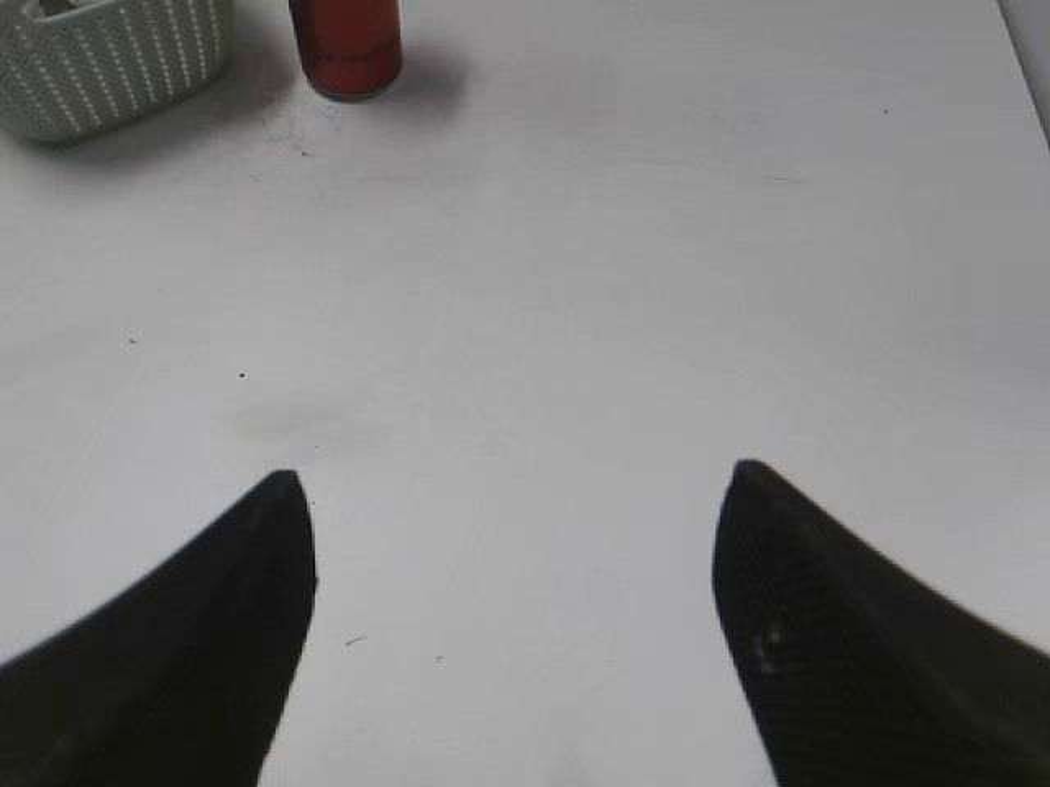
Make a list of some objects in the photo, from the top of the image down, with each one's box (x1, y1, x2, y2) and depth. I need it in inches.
gray plastic basket: [0, 0, 233, 143], 14.8 in
red cup: [289, 0, 402, 100], 16.3 in

